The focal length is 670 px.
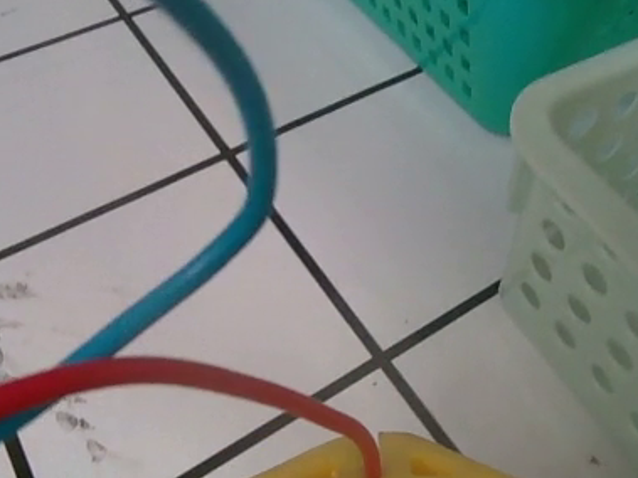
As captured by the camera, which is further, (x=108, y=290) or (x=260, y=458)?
(x=108, y=290)

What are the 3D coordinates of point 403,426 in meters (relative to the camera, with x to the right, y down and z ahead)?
(0.024, 0.053, 0.188)

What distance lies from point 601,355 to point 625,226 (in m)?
0.050

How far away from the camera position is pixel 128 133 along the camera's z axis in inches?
10.16

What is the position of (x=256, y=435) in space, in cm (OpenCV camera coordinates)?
(-1.7, 5.5, 18.8)

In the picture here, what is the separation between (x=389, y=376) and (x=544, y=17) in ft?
0.370

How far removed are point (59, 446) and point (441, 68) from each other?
0.181m

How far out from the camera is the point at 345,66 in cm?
27.8

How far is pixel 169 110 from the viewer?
0.265m

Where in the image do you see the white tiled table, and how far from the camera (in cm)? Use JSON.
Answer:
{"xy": [44, 39], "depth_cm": 29.2}

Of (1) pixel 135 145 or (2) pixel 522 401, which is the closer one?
(2) pixel 522 401

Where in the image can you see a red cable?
(76, 377)

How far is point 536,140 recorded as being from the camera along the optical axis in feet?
0.459

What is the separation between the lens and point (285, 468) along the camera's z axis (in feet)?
0.266

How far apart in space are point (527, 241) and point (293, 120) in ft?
0.389

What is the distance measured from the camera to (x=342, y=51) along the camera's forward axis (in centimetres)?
28.4

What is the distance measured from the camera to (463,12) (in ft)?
0.679

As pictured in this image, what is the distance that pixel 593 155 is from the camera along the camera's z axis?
176 mm

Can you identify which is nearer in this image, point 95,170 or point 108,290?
point 108,290
